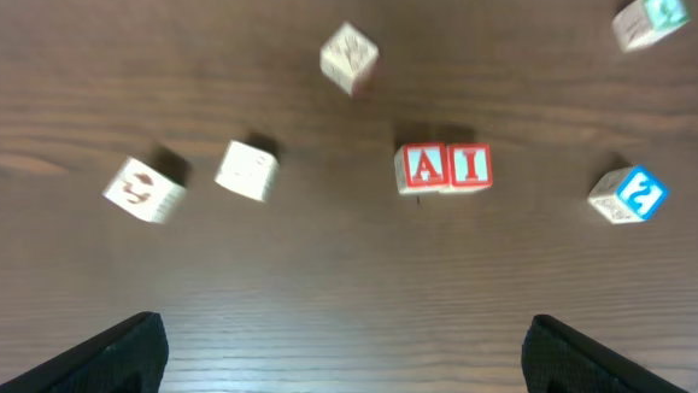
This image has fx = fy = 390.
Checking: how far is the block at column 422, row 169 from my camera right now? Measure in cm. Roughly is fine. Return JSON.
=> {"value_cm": 27}
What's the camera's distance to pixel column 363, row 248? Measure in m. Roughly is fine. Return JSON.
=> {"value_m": 0.29}
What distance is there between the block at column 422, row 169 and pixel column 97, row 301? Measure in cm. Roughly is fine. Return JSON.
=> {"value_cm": 24}
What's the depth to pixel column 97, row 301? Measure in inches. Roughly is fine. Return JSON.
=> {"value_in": 11}
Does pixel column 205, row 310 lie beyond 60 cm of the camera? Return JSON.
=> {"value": false}
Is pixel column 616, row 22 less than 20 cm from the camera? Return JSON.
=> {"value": false}
